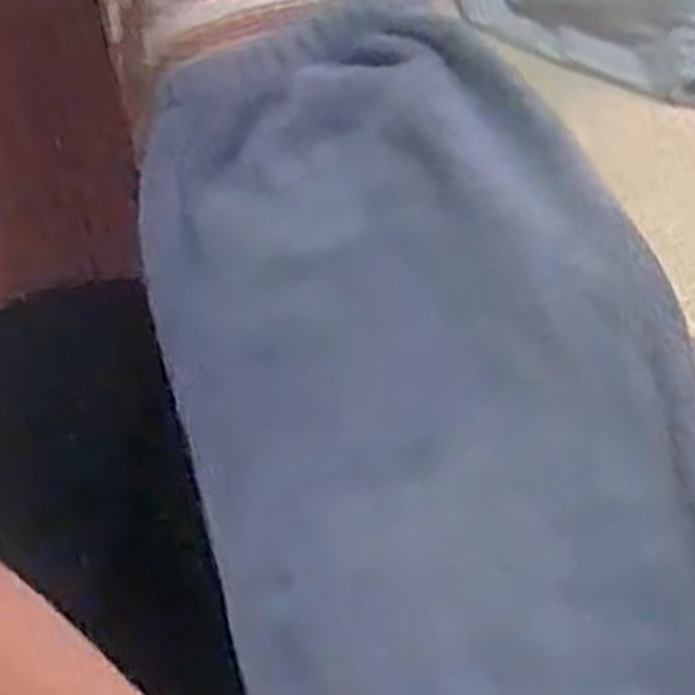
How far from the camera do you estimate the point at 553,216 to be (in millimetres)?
572

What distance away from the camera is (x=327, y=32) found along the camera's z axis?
0.645 meters

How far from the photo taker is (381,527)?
503 millimetres

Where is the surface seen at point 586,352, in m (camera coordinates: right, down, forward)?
(0.108, 0.002, 0.532)

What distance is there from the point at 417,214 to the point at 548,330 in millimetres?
91

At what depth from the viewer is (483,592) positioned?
0.477 m

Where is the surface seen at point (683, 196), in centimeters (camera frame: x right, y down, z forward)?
(18.4, -8.3, 63.8)

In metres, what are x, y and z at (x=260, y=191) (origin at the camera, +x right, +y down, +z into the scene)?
(-0.042, -0.077, 0.605)

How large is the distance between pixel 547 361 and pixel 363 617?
14.3cm

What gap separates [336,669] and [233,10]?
0.452m

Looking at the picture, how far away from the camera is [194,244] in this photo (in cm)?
59.7

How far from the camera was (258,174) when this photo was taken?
1.995 ft

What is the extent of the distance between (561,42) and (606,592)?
357mm

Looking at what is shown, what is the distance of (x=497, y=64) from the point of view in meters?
0.632

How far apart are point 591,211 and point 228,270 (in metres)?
0.178

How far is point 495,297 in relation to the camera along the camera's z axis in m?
0.553

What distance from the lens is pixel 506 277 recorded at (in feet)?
1.826

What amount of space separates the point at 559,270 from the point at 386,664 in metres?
0.201
